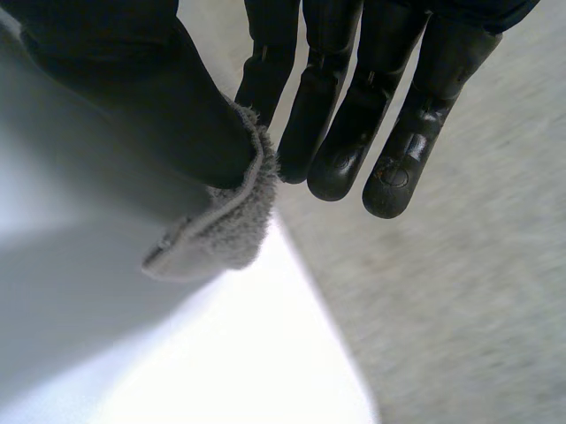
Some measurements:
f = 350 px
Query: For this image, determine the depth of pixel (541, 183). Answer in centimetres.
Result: 50.7
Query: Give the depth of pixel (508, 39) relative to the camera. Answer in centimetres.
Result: 50.4
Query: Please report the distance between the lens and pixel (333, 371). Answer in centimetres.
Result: 53.7
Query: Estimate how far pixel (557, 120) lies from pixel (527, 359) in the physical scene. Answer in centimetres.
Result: 36.3
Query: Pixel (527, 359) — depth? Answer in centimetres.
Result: 53.3
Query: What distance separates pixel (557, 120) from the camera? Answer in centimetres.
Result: 49.5
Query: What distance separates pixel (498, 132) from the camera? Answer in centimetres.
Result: 51.8
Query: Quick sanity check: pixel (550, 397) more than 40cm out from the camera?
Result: Yes
